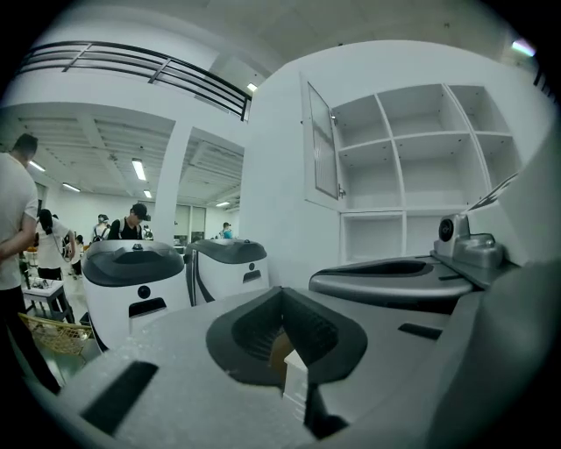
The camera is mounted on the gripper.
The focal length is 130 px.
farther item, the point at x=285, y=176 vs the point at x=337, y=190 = point at x=285, y=176
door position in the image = x=322, y=141
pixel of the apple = Not in the image.
